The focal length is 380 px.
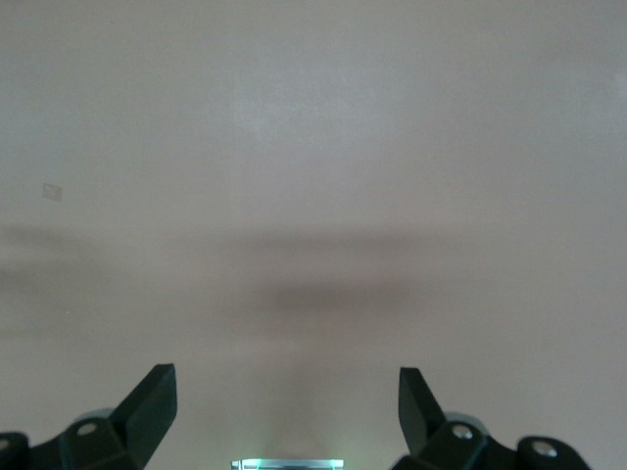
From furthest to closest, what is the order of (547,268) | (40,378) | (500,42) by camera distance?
(40,378), (547,268), (500,42)

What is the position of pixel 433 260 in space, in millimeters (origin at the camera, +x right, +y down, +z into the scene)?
(183, 38, 591)

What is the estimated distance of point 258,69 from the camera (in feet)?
1.75

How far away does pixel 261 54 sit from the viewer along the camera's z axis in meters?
0.53

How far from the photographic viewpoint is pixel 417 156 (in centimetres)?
55.9

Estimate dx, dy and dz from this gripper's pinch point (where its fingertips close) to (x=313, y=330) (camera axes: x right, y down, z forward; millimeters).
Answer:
(6, 92, 450)

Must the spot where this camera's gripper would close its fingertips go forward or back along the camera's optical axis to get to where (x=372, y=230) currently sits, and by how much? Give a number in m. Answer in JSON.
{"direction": "forward", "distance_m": 0.417}

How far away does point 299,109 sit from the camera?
1.789 ft

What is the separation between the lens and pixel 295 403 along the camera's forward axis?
0.64 m

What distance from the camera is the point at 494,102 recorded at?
54.3 centimetres

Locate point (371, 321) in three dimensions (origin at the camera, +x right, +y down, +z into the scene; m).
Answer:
(0.090, 0.137, 0.611)

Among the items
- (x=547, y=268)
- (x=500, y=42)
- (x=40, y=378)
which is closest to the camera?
(x=500, y=42)

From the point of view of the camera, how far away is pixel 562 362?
0.62 m

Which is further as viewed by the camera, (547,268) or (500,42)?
(547,268)

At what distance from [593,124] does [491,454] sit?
61.5 cm

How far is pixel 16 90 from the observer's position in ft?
1.78

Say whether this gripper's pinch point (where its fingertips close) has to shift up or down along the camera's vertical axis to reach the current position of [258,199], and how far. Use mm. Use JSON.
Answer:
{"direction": "up", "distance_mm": 116}

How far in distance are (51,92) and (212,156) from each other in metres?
0.25

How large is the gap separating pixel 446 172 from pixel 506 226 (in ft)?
0.42

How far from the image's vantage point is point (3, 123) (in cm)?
55.0

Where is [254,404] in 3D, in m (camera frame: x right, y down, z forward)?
(-0.105, 0.287, 0.642)

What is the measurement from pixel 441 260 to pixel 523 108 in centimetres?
25.2

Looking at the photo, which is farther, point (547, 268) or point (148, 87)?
point (547, 268)

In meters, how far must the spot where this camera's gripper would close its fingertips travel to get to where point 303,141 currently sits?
0.44

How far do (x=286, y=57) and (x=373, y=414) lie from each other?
586 millimetres

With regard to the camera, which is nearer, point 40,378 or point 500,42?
point 500,42

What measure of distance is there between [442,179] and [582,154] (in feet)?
0.69
